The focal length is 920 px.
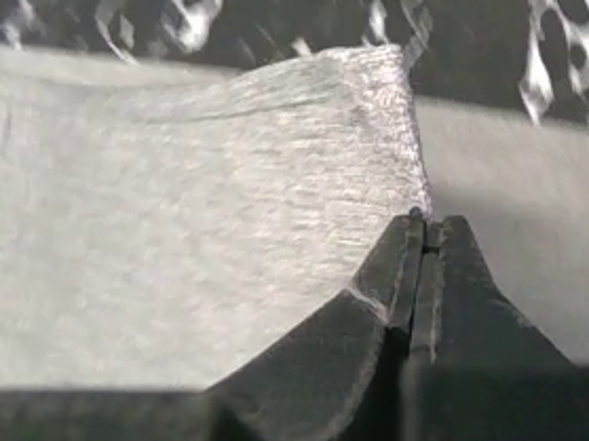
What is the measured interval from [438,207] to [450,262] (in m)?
0.200

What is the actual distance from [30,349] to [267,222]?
11.6cm

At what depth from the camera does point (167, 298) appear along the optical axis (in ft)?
1.203

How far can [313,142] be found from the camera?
0.344 meters

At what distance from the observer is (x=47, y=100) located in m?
0.423

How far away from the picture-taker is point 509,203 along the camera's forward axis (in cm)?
30.0

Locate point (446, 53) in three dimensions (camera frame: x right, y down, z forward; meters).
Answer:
(0.055, -0.060, 0.324)

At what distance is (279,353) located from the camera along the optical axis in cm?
9.3

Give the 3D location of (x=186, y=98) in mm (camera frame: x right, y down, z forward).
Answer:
(-42, -50, 383)

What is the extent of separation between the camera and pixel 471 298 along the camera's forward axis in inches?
4.08

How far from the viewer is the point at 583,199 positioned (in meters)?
0.287

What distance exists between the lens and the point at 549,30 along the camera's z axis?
304 mm

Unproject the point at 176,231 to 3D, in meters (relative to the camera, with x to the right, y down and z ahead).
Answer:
(-0.044, 0.003, 0.371)

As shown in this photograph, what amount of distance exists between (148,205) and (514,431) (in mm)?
354

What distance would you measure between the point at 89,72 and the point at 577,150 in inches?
8.71

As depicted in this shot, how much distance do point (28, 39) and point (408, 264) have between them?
357 millimetres

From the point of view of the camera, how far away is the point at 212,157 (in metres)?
0.369
